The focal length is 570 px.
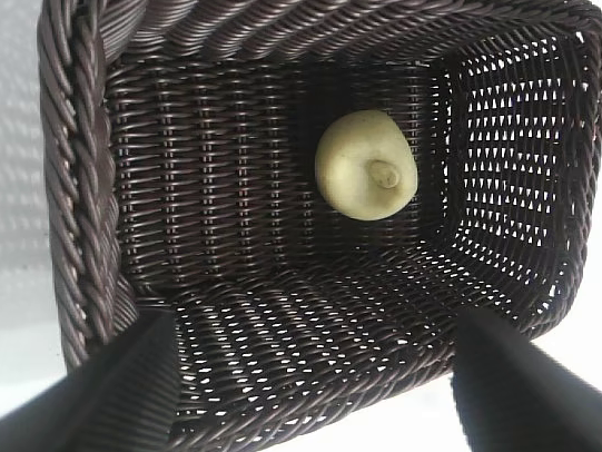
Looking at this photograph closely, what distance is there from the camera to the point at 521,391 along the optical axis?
0.307 feet

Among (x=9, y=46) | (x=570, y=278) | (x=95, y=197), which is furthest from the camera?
(x=570, y=278)

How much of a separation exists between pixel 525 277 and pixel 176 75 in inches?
8.95

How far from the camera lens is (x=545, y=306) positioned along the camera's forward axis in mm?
328

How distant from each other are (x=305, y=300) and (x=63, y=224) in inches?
6.21

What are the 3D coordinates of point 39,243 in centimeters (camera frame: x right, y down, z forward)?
(-12.0, 0.8, 27.1)

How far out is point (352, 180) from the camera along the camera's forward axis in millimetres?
313

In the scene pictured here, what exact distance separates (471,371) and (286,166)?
22.5 centimetres

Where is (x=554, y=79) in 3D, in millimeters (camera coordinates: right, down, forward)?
(139, -80, 311)

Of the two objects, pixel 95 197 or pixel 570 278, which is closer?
pixel 95 197

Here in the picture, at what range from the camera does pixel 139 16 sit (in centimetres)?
21.2

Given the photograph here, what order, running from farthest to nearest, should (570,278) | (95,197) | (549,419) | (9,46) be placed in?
(570,278), (9,46), (95,197), (549,419)

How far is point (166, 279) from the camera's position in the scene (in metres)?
0.308

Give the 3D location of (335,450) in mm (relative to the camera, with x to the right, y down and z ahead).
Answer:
(25, 160, 415)

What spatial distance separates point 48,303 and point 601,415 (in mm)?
255

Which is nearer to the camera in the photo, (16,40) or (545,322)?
(16,40)

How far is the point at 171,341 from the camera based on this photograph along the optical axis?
114mm

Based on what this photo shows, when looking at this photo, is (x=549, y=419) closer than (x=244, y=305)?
Yes

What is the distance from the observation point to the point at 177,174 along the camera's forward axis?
0.967 ft

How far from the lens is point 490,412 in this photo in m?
0.106

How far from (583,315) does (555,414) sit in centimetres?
52.4

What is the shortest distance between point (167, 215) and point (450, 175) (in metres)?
0.192

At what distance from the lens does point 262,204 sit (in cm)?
32.2
